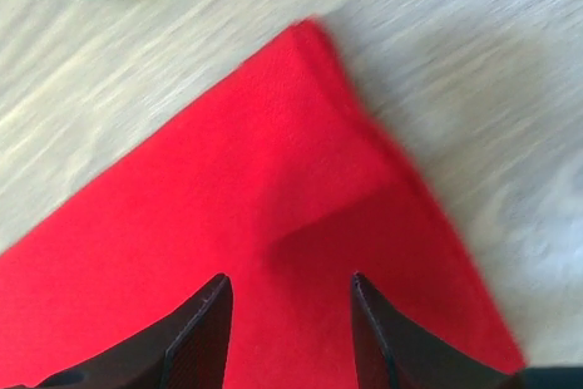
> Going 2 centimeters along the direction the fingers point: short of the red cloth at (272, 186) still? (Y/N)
Y.
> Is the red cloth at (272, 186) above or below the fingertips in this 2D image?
Above.
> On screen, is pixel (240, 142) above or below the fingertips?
Above.
